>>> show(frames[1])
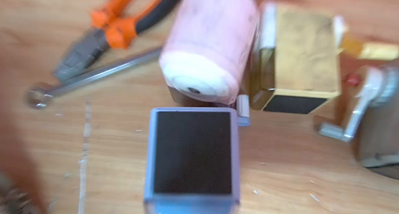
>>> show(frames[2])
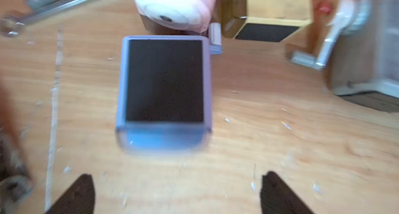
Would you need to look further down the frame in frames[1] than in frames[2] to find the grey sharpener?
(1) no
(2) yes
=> (2)
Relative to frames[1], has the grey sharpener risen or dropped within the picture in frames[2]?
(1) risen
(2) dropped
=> (1)
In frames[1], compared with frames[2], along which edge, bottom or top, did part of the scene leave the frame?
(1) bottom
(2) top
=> (1)
